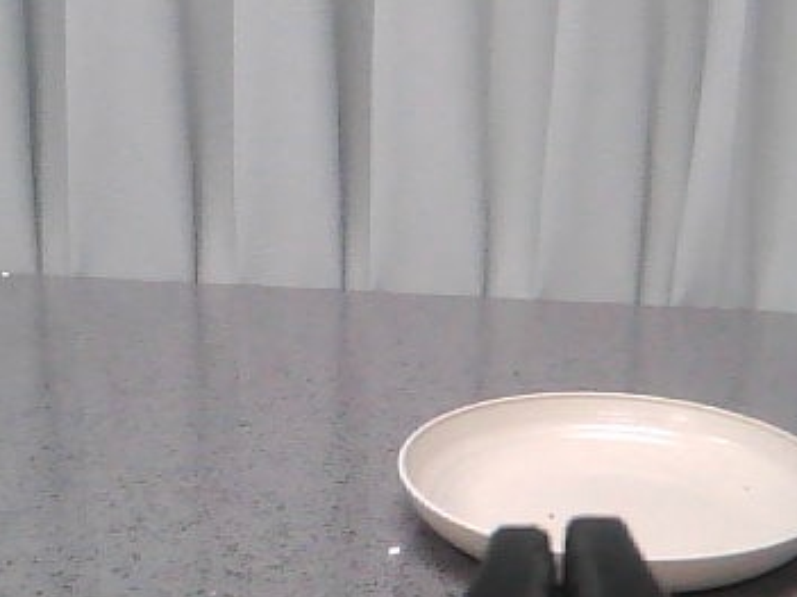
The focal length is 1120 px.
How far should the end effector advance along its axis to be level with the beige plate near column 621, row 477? 0.373 m
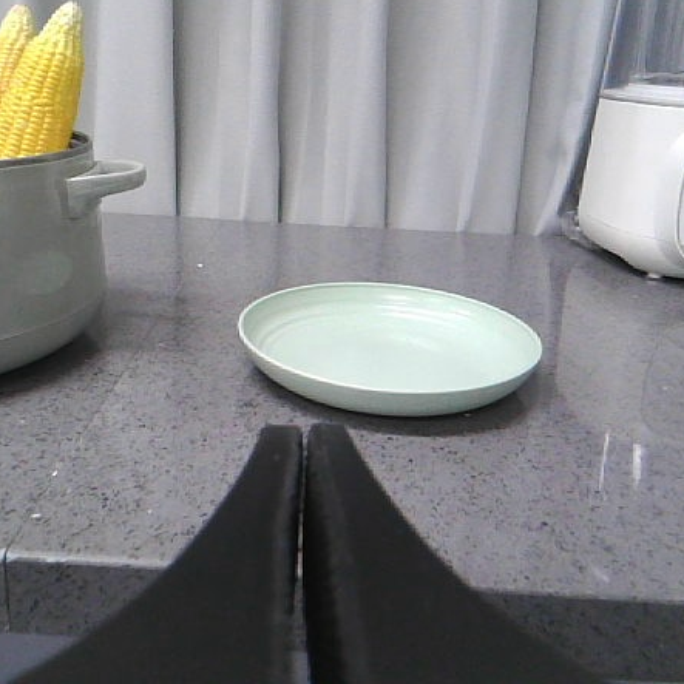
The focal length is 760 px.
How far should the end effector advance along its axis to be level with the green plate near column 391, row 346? 0.381 m
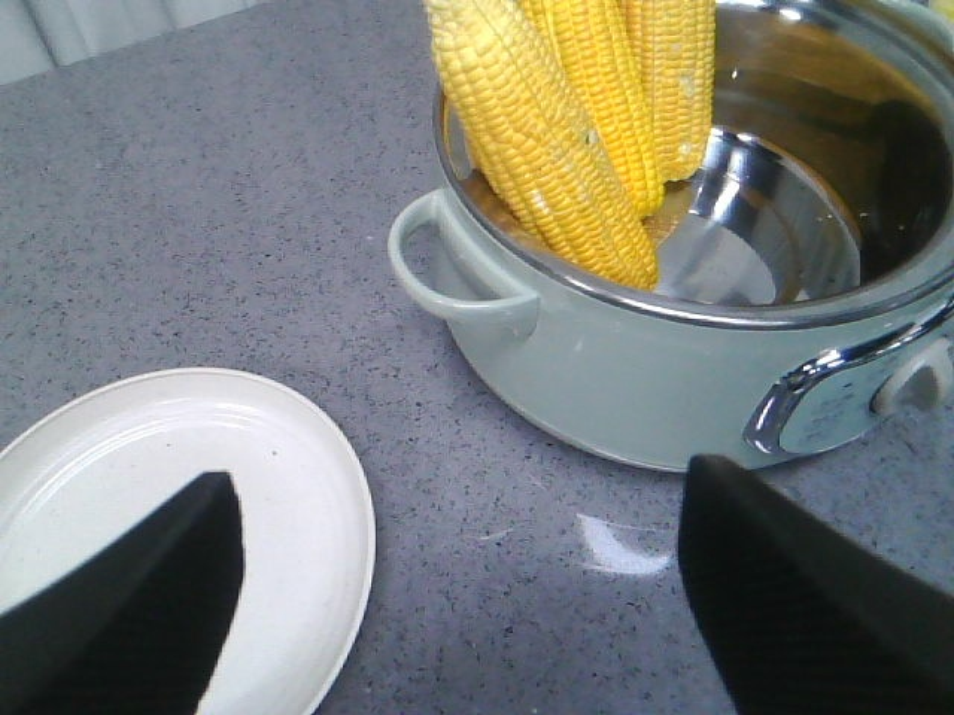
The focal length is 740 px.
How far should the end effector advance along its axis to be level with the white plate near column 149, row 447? 0.226 m
